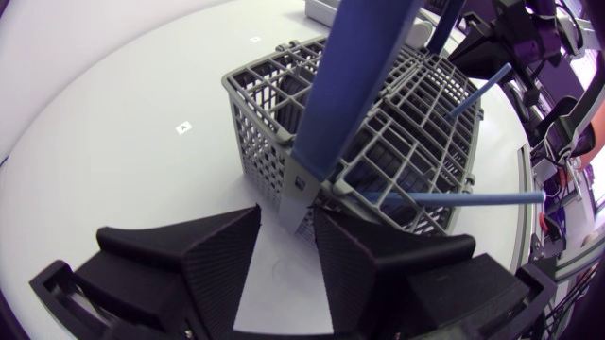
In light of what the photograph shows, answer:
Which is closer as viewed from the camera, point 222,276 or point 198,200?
point 222,276

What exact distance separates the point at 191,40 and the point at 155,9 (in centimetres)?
19.2

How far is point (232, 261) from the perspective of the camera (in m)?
0.07

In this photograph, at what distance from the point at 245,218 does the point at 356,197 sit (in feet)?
0.15

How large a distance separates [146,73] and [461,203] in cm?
42.3

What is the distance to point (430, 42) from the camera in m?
0.18

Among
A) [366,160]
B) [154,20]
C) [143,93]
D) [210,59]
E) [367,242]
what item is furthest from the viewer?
[154,20]

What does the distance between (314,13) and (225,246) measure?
50.1 cm

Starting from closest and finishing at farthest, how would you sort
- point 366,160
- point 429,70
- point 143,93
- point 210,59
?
point 366,160 → point 429,70 → point 143,93 → point 210,59

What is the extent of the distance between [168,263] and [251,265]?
0.15 meters

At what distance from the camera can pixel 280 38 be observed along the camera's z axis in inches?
14.69

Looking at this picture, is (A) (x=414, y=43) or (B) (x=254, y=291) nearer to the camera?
(B) (x=254, y=291)

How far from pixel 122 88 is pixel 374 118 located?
1.237 feet

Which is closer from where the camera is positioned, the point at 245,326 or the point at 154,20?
the point at 245,326

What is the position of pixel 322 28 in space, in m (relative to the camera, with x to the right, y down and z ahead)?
(0.066, -0.283, 0.423)

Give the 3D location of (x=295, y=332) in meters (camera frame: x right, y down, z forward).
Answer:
(0.002, 0.153, 0.136)

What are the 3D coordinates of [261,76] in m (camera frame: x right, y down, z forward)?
(-0.020, -0.048, 0.125)

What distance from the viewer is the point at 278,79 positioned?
0.405 feet

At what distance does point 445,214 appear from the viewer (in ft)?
0.28

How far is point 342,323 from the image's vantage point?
58 millimetres

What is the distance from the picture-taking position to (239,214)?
3.33 inches

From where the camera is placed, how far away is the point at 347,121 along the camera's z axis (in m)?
0.06

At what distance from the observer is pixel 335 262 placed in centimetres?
7.1
